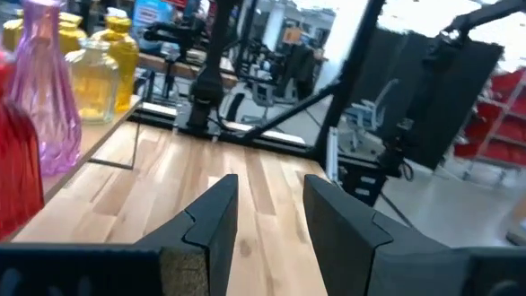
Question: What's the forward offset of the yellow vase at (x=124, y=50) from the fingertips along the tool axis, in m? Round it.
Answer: 0.31 meters

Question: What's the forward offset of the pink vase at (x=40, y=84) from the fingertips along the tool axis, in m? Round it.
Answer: 0.13 meters

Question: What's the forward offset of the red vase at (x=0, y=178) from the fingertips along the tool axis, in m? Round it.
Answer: 0.06 meters

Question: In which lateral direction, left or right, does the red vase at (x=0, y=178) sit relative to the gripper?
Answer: left

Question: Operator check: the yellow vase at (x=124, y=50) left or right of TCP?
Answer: left

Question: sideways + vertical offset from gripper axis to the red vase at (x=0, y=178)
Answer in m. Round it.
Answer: left: 0.16 meters, down: 0.03 meters

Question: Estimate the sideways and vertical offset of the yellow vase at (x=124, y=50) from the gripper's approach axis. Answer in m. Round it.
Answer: left: 0.18 meters, up: 0.03 meters

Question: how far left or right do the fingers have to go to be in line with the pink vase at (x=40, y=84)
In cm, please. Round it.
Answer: left: 17 centimeters

